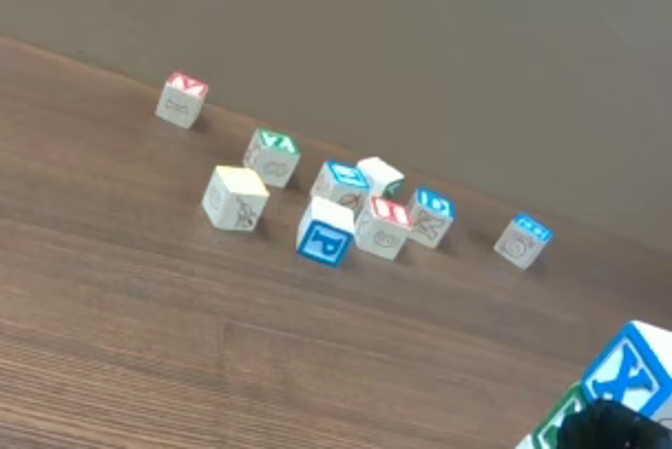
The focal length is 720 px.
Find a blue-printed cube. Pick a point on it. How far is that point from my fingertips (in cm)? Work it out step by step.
Where the fingertips would meet: at (227, 439), depth ≈ 9.5 cm
Blue-printed cube: at (326, 226), depth ≈ 46.9 cm
Ahead = object depth - fingertip depth = 46.9 - 9.5 = 37.4 cm
Right of the fingertips ≈ 6.1 cm
Down from the fingertips ≈ -0.7 cm
Straight-line distance = √(ahead² + right² + down²) = √(37.4² + 6.1² + (-0.7)²) = 37.9 cm
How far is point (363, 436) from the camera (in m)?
0.353
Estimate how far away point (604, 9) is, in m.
0.602
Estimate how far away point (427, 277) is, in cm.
51.1
